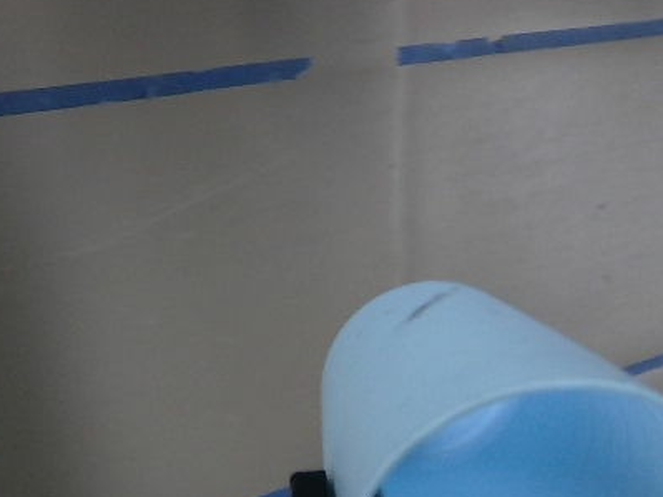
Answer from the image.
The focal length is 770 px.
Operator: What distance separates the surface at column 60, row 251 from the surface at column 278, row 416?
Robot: Roughly 0.16 m.
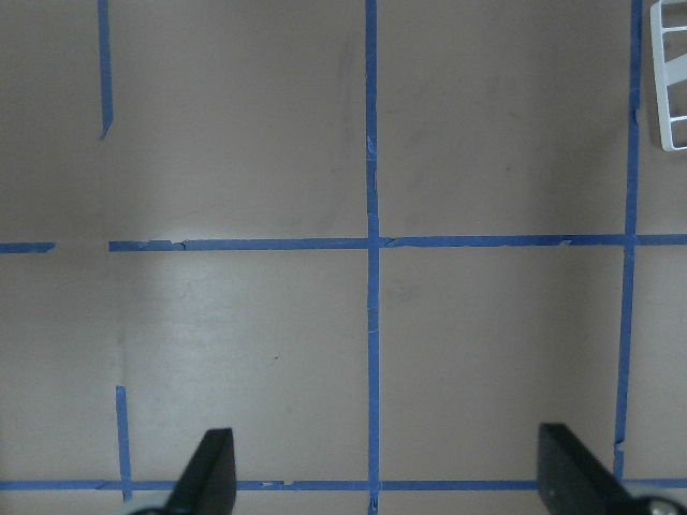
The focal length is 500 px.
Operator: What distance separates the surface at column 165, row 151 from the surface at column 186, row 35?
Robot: Roughly 0.11 m.
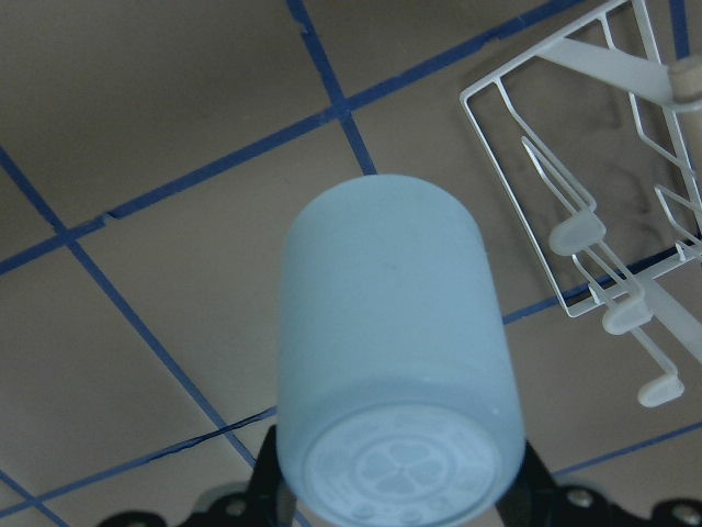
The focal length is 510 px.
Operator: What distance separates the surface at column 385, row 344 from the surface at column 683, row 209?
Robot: Roughly 0.41 m.
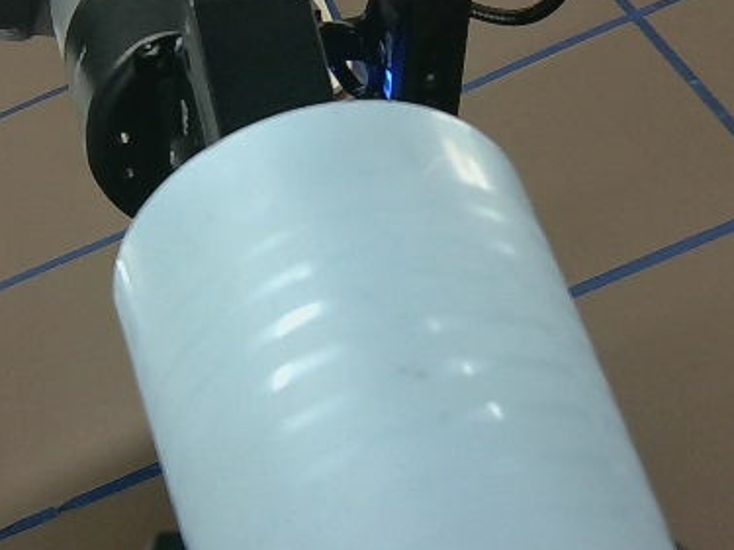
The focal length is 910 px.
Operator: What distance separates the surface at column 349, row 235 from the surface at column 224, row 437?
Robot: Roughly 0.03 m.
